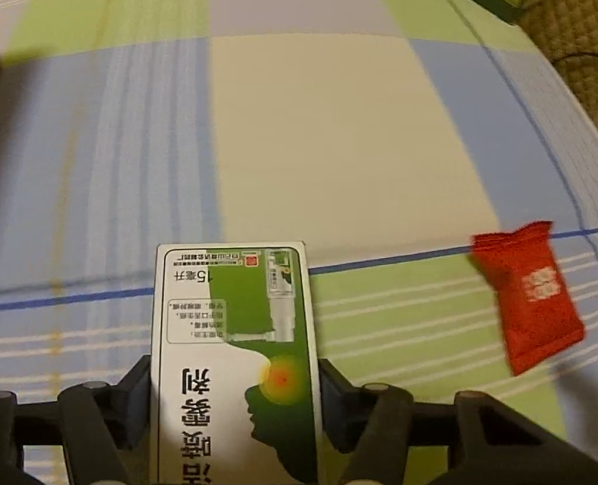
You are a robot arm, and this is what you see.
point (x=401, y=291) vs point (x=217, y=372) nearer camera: point (x=217, y=372)
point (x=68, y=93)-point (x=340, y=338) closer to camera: point (x=340, y=338)
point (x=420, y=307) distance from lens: 0.191 m
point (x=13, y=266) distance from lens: 0.167 m
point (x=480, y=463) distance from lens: 0.064 m
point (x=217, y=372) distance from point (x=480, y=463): 0.086 m
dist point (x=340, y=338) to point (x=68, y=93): 0.204 m
